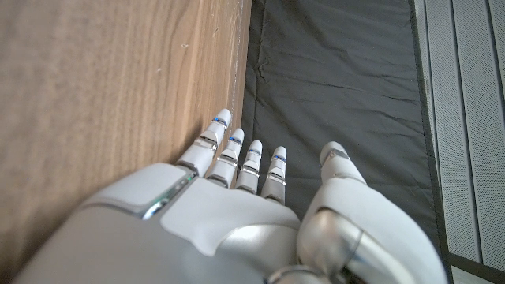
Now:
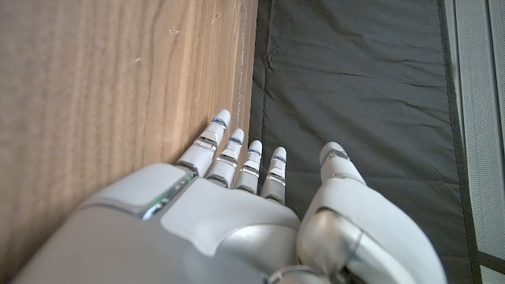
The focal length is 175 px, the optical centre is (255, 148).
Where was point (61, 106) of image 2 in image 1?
[111, 105]
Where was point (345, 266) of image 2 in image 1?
on the gripper
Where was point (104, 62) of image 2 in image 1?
[138, 72]
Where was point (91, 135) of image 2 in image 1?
[126, 130]
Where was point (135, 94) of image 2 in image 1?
[156, 98]
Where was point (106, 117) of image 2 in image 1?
[137, 116]
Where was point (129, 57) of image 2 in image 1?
[153, 68]
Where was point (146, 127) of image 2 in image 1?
[162, 126]
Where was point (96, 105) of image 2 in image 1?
[131, 106]
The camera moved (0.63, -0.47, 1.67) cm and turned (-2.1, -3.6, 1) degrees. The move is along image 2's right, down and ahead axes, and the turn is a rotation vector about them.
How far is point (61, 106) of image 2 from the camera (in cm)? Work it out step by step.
In image 1: (111, 105)
Lens distortion: small
Without the rotation = (111, 105) rotated by (2.1, 3.6, -1) degrees = (127, 103)
Parallax in x = 127 - 61 = 66 px
Pixels from centre = 127 - 255 = -128 px
Depth = (focal length × move right - pixels from centre × move ahead) / parallax = (175 × 0.63 - (-128) × 1.67) / 66 = (110.25 - (-213.76)) / 66 = 324.01 / 66 = 4.9 cm
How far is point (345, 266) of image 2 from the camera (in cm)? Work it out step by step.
In image 1: it moves with the camera, so can't triangulate
Estimated depth ≈ 5.4 cm
